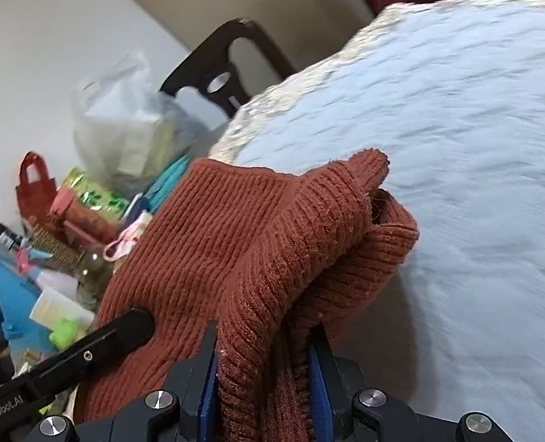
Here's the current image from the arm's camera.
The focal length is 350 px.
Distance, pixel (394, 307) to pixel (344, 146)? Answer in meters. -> 0.185
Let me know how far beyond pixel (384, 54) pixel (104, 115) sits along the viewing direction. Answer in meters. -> 0.418
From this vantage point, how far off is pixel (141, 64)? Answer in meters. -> 0.863
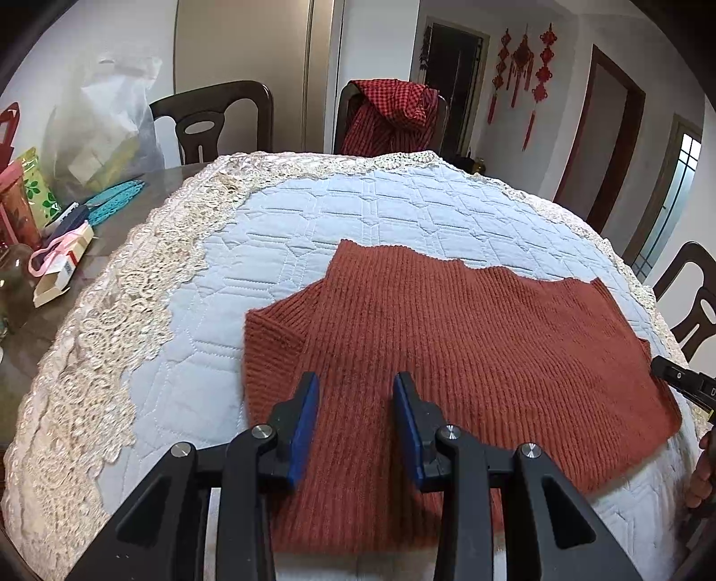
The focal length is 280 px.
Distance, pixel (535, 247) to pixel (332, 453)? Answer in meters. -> 0.327
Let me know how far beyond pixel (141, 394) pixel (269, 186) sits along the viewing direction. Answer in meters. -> 0.200
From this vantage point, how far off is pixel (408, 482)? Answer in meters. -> 0.098
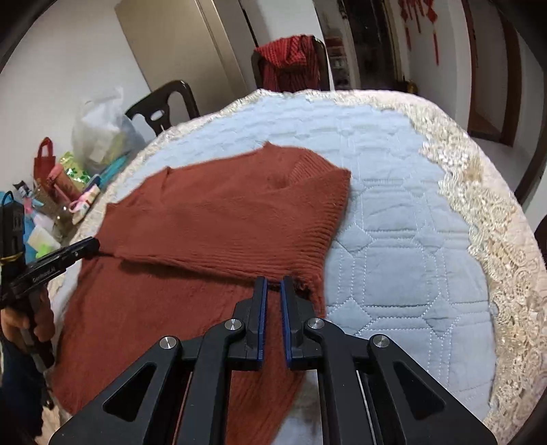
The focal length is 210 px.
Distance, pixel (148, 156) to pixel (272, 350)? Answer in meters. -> 0.534
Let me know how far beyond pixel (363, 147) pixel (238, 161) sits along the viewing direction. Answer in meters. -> 0.044
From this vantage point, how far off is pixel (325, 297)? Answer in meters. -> 0.128
